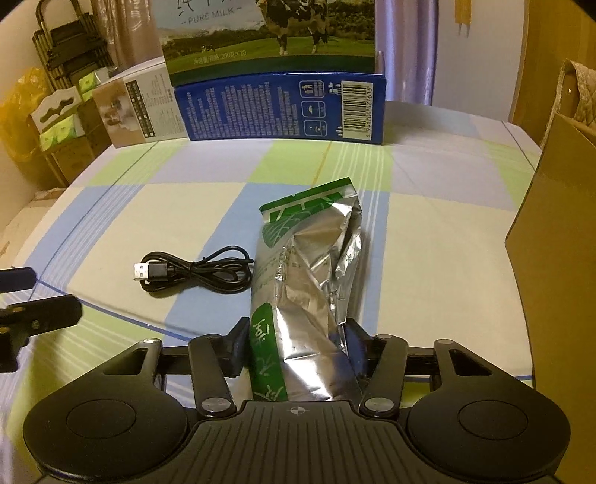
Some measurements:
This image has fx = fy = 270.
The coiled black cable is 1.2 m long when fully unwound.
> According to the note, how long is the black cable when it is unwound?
The black cable is 1.2 m long when fully unwound.
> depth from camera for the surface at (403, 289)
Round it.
7 inches
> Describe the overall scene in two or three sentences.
A black gripper reaches over a table covered with a pastel checked cloth, with a shiny silver and green packet between its fingers. A coiled black cable lies to the left, and cartons stand at the back of the table. Folded stools and a yellow bag can be seen in the background.
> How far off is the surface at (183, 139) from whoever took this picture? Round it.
15 inches
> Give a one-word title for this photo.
Gripping
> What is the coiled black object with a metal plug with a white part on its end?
A USB cable
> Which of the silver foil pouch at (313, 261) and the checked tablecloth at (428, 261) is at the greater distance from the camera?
the checked tablecloth
